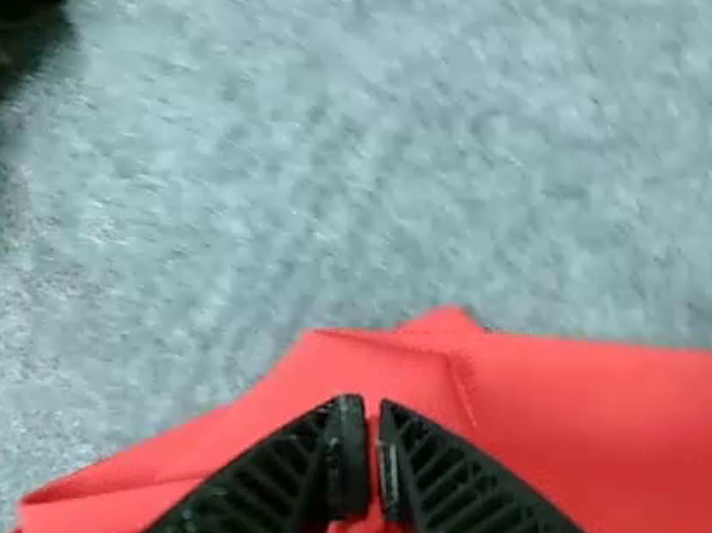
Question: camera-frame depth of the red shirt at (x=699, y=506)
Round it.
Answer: From where the picture was taken, the red shirt at (x=699, y=506) is about 16 cm away.

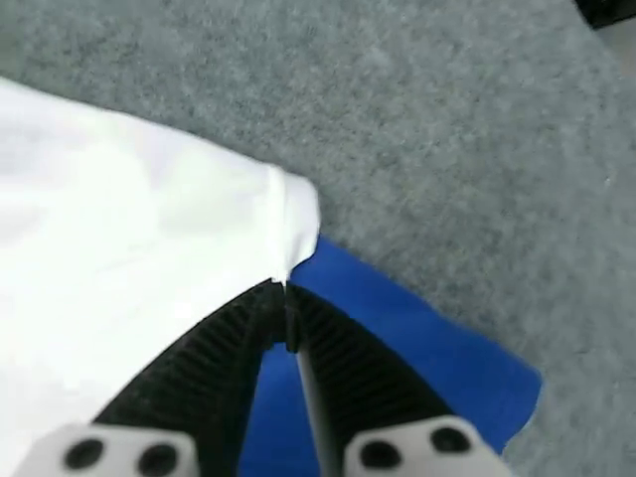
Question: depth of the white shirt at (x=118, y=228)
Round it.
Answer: From where the picture was taken, the white shirt at (x=118, y=228) is about 19 cm away.

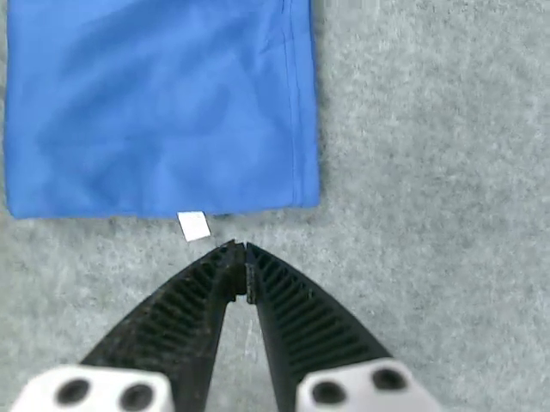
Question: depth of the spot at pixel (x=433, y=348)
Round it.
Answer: From where the picture was taken, the spot at pixel (x=433, y=348) is about 29 cm away.

